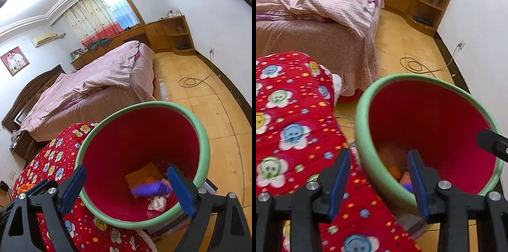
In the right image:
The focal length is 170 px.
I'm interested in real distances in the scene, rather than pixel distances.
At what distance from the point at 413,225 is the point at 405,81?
0.349 m

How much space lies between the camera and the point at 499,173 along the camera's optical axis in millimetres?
210

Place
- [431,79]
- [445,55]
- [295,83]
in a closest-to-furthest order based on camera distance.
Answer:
[295,83], [431,79], [445,55]

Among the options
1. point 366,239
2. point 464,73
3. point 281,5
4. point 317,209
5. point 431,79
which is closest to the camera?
point 317,209

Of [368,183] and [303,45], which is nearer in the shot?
[368,183]

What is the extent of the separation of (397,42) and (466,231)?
191.2 cm

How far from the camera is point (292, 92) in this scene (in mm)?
228

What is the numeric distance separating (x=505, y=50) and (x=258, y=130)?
4.345 feet

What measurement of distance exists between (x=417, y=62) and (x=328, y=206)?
5.417ft

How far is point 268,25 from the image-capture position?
0.577 m

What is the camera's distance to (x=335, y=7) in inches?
22.49

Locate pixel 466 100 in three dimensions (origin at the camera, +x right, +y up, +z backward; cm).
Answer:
(16.7, 4.7, -30.6)

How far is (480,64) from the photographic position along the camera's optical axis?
1144 mm

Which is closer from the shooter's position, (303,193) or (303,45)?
(303,193)

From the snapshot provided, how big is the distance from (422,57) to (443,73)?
289 millimetres

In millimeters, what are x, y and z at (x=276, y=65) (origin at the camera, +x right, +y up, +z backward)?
(-192, 105, -254)

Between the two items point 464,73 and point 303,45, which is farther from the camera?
point 464,73

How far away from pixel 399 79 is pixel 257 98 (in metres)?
0.234

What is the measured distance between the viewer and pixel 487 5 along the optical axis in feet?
3.226

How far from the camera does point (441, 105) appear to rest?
0.335 meters

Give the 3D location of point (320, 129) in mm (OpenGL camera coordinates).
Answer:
(-76, -6, -201)

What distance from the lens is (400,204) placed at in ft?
0.580

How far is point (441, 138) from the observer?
384 mm
